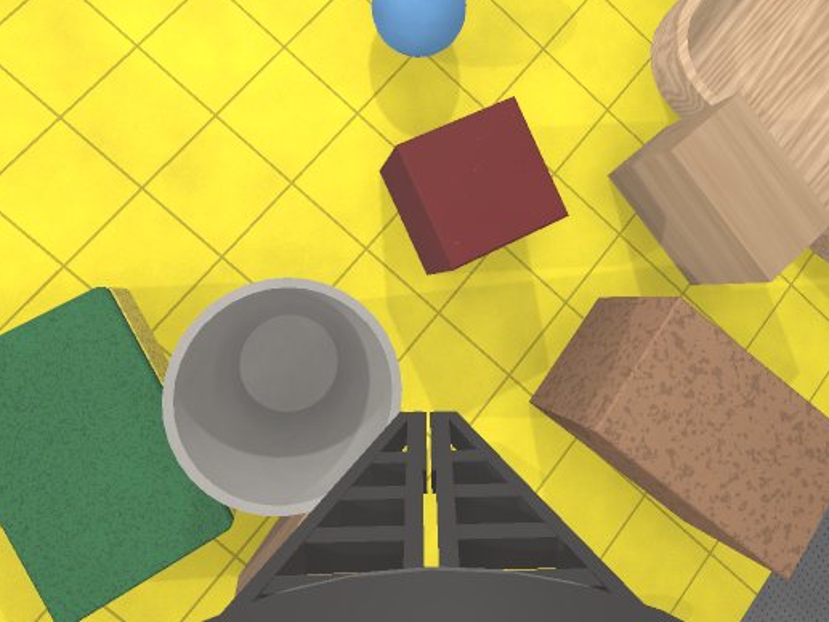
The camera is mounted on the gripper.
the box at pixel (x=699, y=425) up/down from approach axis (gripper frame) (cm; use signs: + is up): -8
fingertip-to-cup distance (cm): 18
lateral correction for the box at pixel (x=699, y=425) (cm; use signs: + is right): 11
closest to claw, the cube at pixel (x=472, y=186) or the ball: cube
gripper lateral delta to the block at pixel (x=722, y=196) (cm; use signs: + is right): 13
